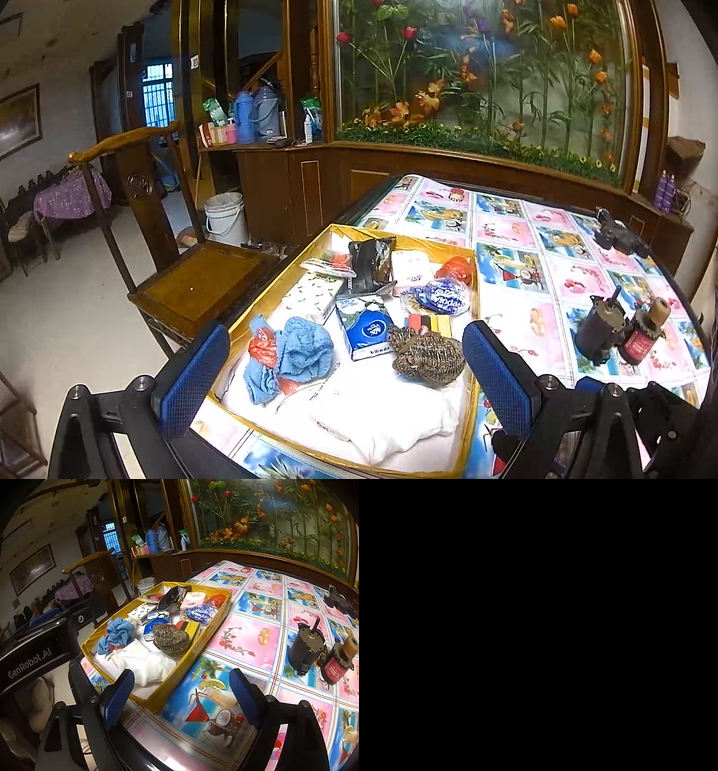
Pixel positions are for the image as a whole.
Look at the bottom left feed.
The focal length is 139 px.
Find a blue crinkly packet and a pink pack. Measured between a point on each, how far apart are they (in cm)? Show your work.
Blue crinkly packet: at (198, 612), depth ≈ 28.0 cm
Pink pack: at (193, 598), depth ≈ 34.3 cm
Difference in the image plane ≈ 4.7 cm
Depth difference = 34.3 - 28.0 = 6.3 cm
Total distance = sqrt(difference in the image plane^2 + depth difference^2) = sqrt(4.7^2 + 6.3^2) = 7.9 cm
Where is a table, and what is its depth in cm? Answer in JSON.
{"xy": [258, 623], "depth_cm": 27.8}
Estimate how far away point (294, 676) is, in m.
0.164
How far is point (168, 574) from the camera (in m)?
1.620
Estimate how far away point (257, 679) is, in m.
0.181
